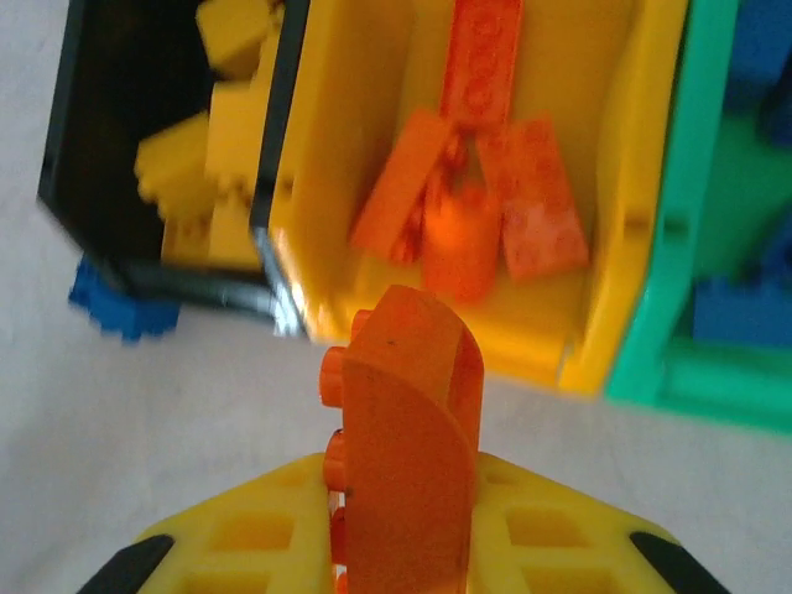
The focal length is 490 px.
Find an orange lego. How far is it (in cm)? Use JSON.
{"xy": [485, 27], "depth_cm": 21.4}
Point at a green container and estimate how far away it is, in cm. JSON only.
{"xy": [727, 182], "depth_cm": 19.3}
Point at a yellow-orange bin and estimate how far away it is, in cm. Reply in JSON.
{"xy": [598, 58], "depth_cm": 20.9}
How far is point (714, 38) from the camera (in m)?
0.131
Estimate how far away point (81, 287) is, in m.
0.277
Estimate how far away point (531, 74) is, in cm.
21.8
